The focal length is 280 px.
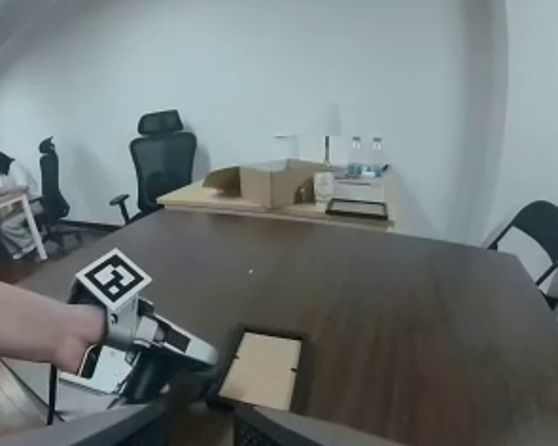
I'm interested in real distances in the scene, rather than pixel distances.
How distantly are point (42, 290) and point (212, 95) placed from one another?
1651 millimetres

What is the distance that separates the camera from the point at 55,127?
2.234 metres

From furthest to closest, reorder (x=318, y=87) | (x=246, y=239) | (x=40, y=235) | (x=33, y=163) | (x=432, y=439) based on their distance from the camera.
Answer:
1. (x=33, y=163)
2. (x=40, y=235)
3. (x=318, y=87)
4. (x=246, y=239)
5. (x=432, y=439)

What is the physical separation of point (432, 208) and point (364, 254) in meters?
1.230

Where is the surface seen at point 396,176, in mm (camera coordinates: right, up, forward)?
(673, 274, 1686)

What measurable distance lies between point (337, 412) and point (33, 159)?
3.615 m

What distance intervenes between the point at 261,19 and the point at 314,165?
1138 millimetres

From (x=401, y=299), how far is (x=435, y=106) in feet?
4.601

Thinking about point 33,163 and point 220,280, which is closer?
point 220,280

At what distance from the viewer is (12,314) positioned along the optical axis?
0.174 m

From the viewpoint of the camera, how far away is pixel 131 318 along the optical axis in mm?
260

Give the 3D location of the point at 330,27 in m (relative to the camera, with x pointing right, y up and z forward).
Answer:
(0.317, 1.077, 1.523)

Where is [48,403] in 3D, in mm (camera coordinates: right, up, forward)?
(-273, -213, 227)

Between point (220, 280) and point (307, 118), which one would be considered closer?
point (220, 280)

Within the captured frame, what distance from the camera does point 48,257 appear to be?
74.55 inches

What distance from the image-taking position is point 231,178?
1.134 metres

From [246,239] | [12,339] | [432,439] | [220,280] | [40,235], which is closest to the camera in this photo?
[12,339]

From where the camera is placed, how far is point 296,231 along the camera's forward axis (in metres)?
0.812

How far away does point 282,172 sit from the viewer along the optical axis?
3.202ft

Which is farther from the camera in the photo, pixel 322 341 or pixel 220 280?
pixel 220 280

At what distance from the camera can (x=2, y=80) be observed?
2270 millimetres

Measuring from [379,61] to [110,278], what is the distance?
67.74 inches

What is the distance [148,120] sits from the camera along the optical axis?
178.4 cm
